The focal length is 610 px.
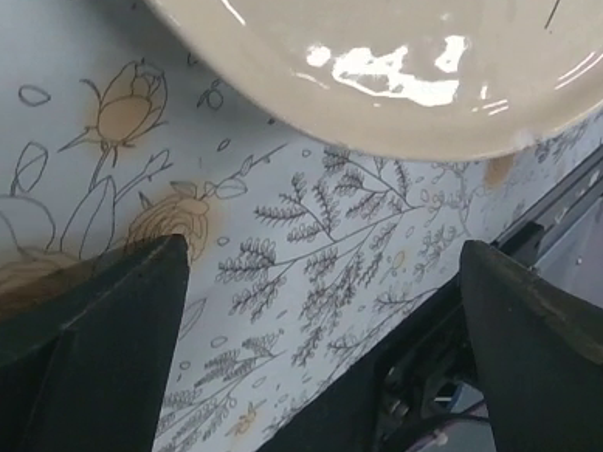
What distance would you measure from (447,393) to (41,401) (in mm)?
327

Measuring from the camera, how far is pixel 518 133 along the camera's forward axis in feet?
0.520

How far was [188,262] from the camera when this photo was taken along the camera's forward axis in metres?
0.166

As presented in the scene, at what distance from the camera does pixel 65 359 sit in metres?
0.085

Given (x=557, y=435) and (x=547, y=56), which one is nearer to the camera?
(x=557, y=435)

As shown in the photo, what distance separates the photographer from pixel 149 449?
12.7cm

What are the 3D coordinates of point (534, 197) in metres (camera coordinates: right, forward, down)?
(0.156, 0.402, -0.019)

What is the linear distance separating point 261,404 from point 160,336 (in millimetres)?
108

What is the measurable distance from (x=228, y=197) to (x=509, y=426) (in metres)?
0.091

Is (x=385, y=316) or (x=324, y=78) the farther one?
(x=385, y=316)

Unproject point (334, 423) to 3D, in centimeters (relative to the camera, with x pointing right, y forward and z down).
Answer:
(1.5, 29.1, 9.2)

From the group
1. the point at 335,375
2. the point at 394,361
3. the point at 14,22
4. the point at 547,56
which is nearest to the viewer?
the point at 14,22

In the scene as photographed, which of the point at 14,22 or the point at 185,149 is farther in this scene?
the point at 185,149

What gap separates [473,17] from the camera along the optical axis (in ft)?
0.452

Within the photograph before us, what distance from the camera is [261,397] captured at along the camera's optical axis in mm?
227

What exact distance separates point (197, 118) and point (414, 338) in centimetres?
21.2

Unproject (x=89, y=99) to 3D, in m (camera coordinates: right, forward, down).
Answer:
(-0.043, 0.122, -0.025)

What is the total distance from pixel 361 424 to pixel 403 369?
36 mm

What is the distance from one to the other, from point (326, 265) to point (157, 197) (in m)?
0.091

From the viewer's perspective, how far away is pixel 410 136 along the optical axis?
5.28 inches

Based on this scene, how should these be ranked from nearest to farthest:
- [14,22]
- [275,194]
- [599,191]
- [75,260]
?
[14,22]
[75,260]
[275,194]
[599,191]

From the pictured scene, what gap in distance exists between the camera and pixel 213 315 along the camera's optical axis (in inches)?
7.25

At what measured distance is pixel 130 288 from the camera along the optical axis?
0.365 ft
